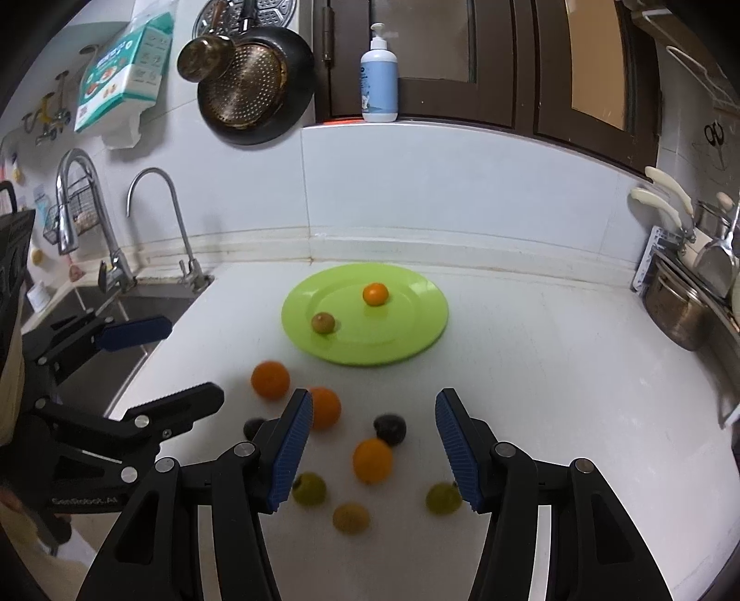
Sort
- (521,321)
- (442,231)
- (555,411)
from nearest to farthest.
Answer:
(555,411), (521,321), (442,231)

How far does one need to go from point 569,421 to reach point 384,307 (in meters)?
0.27

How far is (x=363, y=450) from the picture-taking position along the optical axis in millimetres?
202

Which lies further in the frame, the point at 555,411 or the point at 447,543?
the point at 555,411

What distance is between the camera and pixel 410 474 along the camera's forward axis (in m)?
0.21

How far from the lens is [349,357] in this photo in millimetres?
297

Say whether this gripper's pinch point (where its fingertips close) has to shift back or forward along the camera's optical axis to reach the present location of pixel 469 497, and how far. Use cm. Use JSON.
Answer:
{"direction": "back", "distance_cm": 6.2}

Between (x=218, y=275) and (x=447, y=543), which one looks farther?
(x=218, y=275)

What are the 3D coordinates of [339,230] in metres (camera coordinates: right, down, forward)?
(-0.061, -0.153, 0.484)

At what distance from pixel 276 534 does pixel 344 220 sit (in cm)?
45.6

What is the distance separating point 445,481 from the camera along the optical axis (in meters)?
0.20

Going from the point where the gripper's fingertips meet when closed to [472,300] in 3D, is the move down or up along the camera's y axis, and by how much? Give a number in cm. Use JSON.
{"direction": "up", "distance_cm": 6.2}

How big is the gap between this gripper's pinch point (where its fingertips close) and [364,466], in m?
0.10

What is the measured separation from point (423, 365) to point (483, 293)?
18.4 centimetres

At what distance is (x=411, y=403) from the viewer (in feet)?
0.88

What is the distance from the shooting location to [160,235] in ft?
1.66

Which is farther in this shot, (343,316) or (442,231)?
(442,231)

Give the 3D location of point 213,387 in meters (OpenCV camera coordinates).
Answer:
(-0.076, 0.033, 0.117)

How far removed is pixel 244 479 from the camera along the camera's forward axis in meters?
0.06

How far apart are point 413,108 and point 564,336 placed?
43.9 cm

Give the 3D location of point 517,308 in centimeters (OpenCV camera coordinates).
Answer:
(21.7, -1.4, 39.1)

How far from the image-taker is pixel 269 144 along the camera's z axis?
15.36 inches

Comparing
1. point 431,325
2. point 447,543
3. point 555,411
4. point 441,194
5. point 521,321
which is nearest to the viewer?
point 447,543

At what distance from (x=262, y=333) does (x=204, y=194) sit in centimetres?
33.7

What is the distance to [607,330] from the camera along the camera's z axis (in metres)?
0.34

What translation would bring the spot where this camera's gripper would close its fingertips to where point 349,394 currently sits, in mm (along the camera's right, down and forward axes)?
(-25, 41, 148)

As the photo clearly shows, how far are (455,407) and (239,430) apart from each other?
0.739 feet
